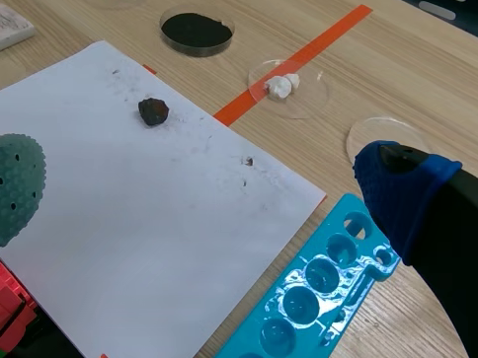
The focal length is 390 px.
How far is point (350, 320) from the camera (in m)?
0.264
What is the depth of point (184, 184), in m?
0.328
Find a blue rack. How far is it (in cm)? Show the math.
Position in the image: (310, 296)
Edges: (272, 285), (339, 338)
Size in pixels = √((339 − 272)² + (338 − 285)²) = 85 px
Real size ≈ 5.5 cm
Depth = focal length × real size / size in pixels = 390 × 5.5 / 85 = 25.2 cm
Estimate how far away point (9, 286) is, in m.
0.252
